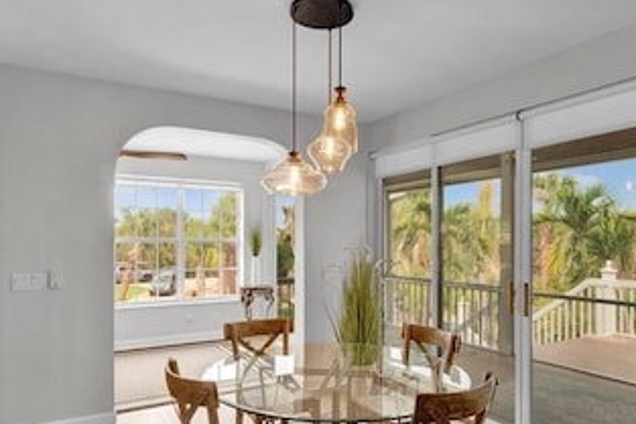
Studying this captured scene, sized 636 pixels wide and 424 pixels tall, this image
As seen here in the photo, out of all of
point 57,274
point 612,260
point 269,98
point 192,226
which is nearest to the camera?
point 612,260

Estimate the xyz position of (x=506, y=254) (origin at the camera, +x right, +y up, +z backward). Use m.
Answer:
(1.38, -0.32, -3.69)

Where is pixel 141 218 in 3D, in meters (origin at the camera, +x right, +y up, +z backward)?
(-2.37, -0.10, -6.93)

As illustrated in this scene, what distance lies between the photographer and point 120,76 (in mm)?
3722

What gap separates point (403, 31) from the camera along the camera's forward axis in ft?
9.61

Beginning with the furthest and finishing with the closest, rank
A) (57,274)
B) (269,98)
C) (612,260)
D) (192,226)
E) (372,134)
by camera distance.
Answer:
(192,226) → (372,134) → (269,98) → (57,274) → (612,260)

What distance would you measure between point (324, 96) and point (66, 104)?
192 centimetres

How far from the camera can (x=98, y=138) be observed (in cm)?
379

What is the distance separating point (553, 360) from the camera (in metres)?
3.34

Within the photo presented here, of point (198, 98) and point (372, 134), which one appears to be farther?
point (372, 134)

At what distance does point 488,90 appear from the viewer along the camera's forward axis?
3765 millimetres

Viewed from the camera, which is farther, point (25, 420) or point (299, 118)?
point (299, 118)

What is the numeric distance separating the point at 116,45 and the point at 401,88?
2.04 m

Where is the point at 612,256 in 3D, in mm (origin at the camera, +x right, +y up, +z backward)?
(1767, -274, -3030)

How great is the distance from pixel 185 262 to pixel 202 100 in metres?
3.51

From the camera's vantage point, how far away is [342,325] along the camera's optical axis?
2.74m

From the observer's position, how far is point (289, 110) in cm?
468

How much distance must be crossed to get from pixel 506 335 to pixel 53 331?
10.6ft

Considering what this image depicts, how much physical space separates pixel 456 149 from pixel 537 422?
6.92 ft

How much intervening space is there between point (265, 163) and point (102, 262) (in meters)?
4.12

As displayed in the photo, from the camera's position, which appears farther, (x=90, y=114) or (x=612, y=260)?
(x=90, y=114)

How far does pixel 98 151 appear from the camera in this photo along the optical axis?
3.79 meters

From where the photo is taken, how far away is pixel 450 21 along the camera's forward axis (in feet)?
9.17
